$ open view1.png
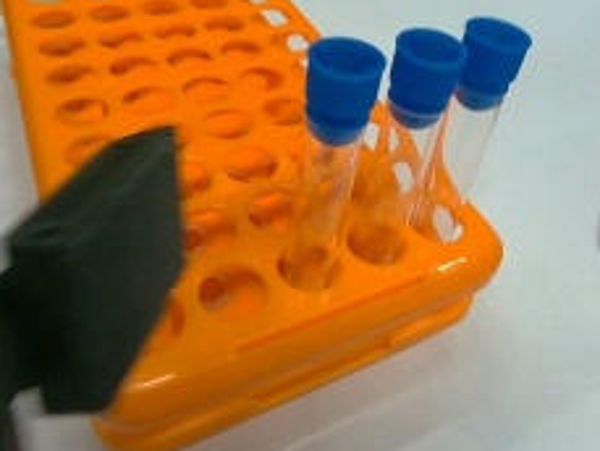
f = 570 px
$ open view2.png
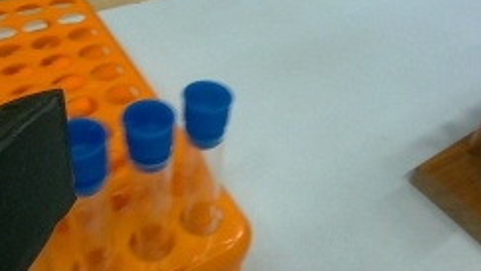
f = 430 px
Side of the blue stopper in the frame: left.
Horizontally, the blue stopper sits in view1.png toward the right.
